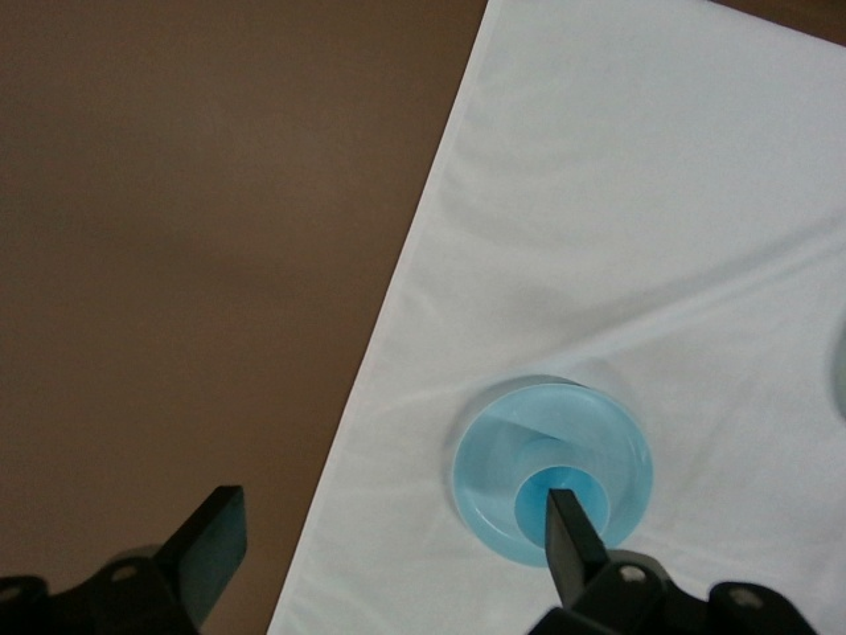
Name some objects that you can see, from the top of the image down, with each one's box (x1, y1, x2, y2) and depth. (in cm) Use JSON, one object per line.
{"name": "white cloth", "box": [270, 0, 846, 635], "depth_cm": 44.4}
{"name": "blue plastic cup", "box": [453, 380, 653, 566], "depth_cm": 48.3}

